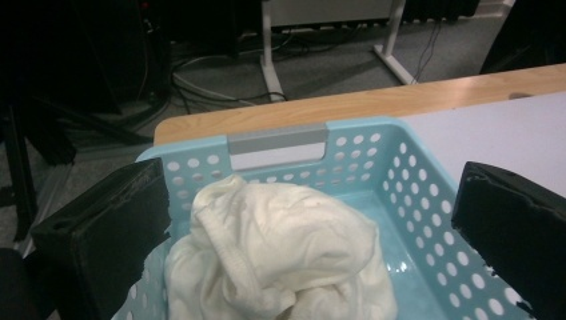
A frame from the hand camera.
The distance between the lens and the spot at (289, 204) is 198 millimeters.
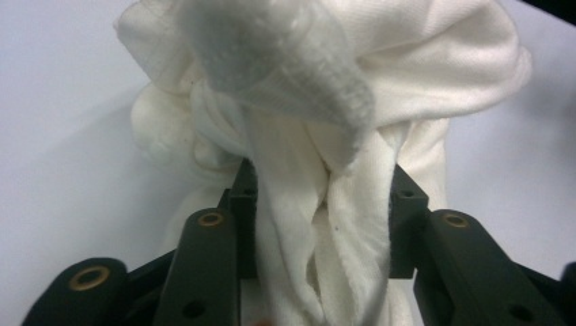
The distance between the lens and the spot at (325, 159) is 77 millimeters.
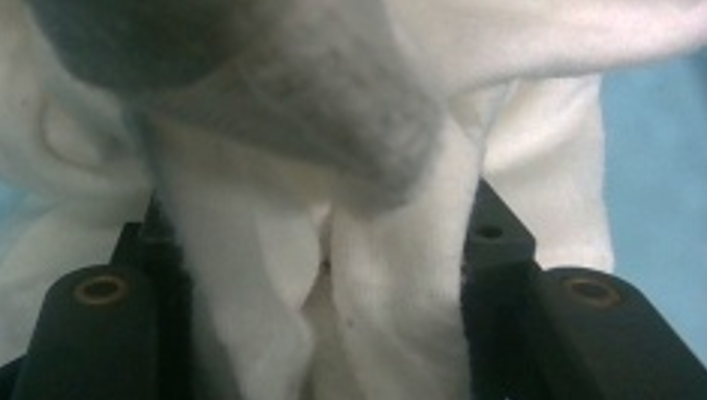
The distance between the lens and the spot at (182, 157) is 70 millimeters.
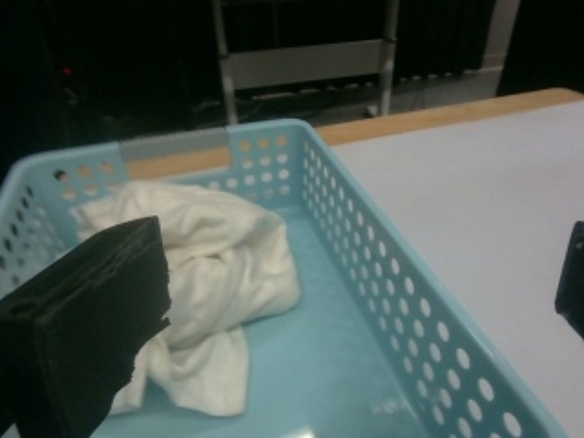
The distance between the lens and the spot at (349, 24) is 1877 millimeters.
